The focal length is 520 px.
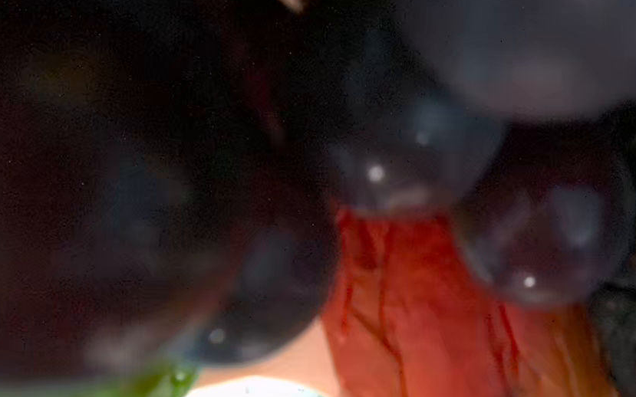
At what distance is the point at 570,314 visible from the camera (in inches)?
2.48

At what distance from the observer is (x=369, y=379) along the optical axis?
0.236ft

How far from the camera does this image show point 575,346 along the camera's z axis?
2.44 inches

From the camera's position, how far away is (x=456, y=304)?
2.66 inches

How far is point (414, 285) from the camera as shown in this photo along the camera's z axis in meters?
0.070

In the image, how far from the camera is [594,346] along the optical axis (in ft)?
0.202

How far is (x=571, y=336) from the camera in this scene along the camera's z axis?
6.2 cm
